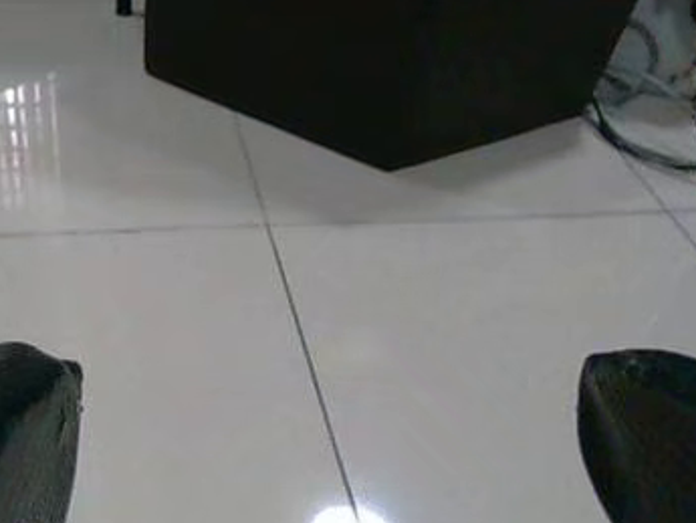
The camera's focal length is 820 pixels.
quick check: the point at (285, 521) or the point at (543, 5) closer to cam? That's the point at (285, 521).
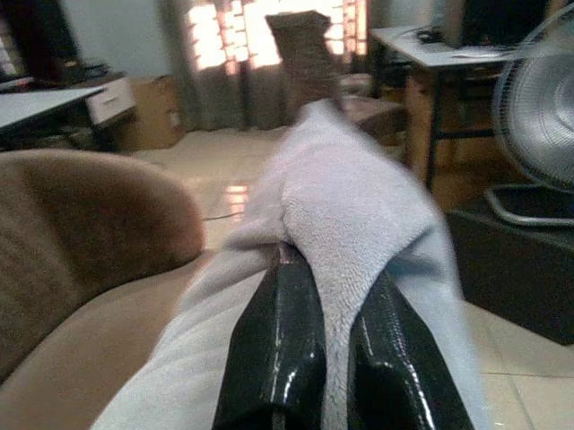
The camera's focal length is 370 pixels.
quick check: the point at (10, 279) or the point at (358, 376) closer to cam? That's the point at (358, 376).
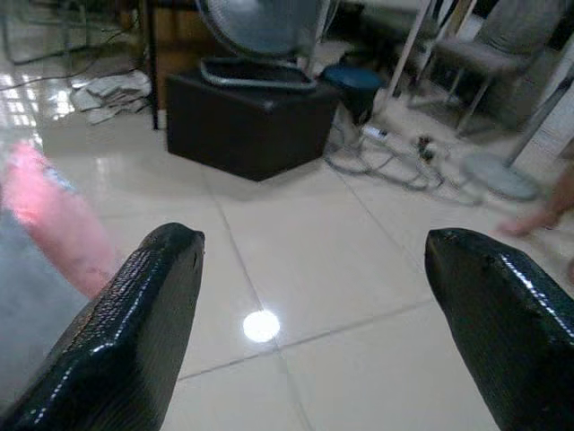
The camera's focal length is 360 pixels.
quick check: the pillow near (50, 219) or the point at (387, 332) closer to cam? That's the pillow near (50, 219).
